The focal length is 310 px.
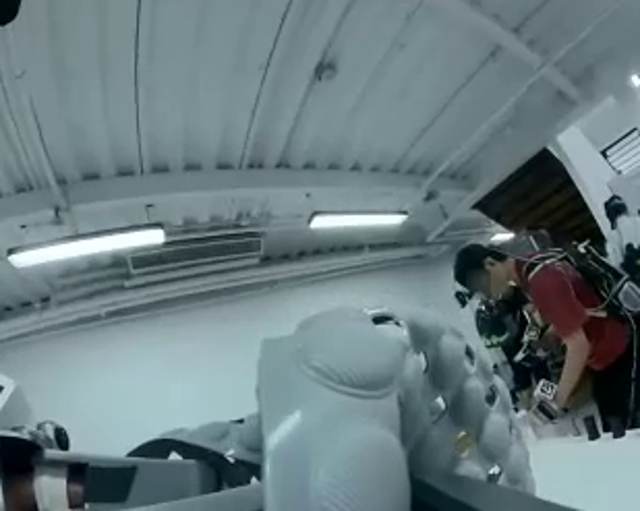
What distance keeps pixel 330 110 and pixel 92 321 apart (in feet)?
9.98

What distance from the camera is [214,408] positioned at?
2.94 meters

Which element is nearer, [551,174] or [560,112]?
[560,112]

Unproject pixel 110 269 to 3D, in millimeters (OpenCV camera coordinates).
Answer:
(-2078, 82, 2912)

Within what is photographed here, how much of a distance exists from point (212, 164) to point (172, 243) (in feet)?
2.89

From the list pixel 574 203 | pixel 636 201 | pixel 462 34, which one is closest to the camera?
pixel 462 34

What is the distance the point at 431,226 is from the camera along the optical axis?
456.8 cm

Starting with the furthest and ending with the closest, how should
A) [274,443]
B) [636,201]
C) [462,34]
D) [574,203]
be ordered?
[574,203], [636,201], [462,34], [274,443]

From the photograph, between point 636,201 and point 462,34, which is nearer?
point 462,34

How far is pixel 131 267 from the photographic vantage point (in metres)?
2.75

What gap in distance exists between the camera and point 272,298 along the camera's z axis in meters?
3.80

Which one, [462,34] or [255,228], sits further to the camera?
[255,228]

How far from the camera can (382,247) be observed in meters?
4.57

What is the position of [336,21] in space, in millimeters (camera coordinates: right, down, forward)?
(54, -1437, 1749)

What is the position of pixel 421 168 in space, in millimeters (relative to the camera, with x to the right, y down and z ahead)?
(1131, -1025, 3454)

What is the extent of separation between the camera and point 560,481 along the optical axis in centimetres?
65.8

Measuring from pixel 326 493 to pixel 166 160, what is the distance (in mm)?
2620

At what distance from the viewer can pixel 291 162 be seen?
2786mm

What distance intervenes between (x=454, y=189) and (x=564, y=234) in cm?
178.2

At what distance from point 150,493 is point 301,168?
290.7cm

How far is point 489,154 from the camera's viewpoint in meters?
3.52

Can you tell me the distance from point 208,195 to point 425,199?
7.819 ft

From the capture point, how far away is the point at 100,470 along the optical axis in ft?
0.40
